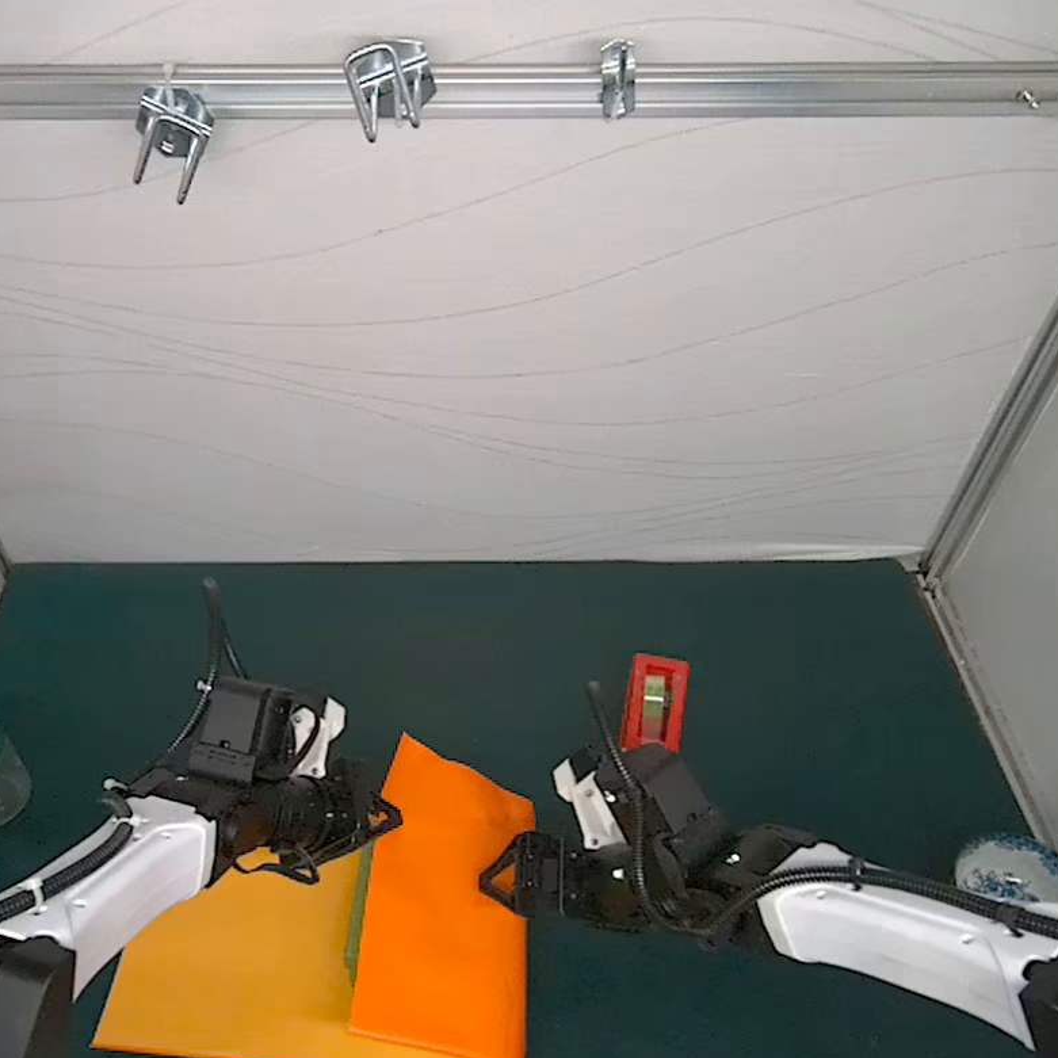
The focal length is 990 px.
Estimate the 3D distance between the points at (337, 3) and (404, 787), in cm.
65.8
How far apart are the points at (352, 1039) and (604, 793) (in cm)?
27.7
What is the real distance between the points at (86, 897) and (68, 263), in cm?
69.6
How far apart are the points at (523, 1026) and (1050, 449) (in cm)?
84.1
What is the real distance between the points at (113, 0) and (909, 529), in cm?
103.1
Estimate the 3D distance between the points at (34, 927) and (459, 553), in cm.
81.8
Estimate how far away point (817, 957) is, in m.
0.61
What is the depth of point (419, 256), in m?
0.96
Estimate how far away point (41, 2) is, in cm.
79.7
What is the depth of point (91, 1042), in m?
0.85
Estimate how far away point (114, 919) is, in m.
0.54
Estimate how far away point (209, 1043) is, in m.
0.87
